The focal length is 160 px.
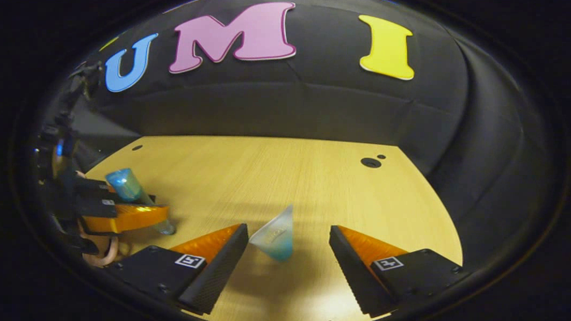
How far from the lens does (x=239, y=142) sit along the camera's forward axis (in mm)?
503

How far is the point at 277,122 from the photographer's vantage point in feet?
1.693

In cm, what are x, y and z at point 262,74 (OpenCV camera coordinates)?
(-6.4, -28.1, 39.7)

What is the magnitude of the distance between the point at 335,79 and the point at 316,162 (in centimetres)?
27.8

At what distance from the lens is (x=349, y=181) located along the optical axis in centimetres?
31.3

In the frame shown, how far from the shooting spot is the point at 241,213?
24.1 cm

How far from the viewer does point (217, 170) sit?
0.360 m

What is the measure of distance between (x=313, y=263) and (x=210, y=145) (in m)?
0.488

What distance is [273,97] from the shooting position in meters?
0.454

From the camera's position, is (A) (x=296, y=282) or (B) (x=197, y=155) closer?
(A) (x=296, y=282)

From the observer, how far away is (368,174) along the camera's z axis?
1.105 feet

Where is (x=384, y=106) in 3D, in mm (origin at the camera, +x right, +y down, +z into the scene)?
(311, -206, 410)

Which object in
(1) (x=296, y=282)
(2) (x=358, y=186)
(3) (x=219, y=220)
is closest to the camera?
(1) (x=296, y=282)

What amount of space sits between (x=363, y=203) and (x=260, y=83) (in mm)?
433

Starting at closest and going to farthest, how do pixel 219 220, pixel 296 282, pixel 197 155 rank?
pixel 296 282 < pixel 219 220 < pixel 197 155

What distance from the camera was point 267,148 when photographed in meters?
0.455

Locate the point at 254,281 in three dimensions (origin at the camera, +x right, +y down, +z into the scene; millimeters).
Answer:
(-39, 161, 137)

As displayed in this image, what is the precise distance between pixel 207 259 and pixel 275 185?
23.5cm

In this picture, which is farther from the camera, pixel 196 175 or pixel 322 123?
pixel 322 123

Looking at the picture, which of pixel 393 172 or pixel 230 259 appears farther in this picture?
pixel 393 172

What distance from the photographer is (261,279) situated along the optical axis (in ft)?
0.458

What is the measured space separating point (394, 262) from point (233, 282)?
178mm

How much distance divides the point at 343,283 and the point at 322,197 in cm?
17.4
